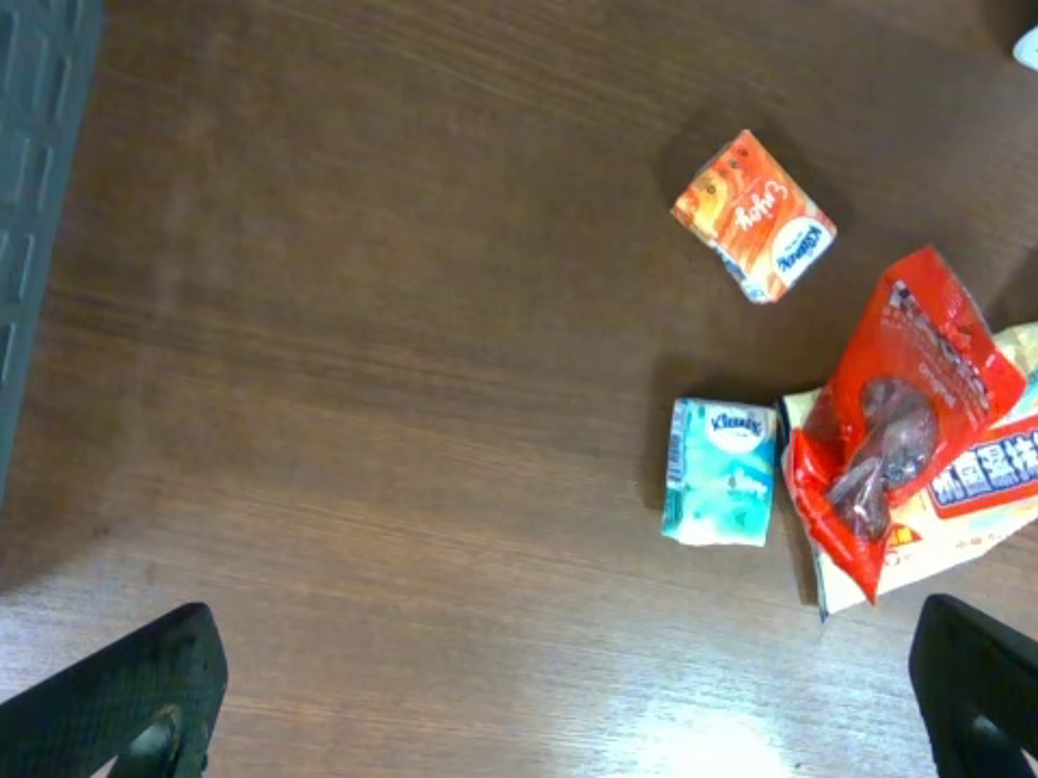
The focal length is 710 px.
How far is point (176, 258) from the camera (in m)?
0.335
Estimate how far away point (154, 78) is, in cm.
32.6
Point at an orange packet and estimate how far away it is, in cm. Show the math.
Location: (747, 208)
Opposite edges: (705, 167), (801, 272)
Apparent size = √((801 - 705)² + (272 - 167)²) = 142 px
Physical size ≈ 7.4 cm
Depth = focal length · physical size / apparent size = 710 · 7.4 / 142 = 37.0 cm
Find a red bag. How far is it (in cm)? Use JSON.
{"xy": [924, 385], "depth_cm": 35.0}
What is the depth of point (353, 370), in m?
0.356
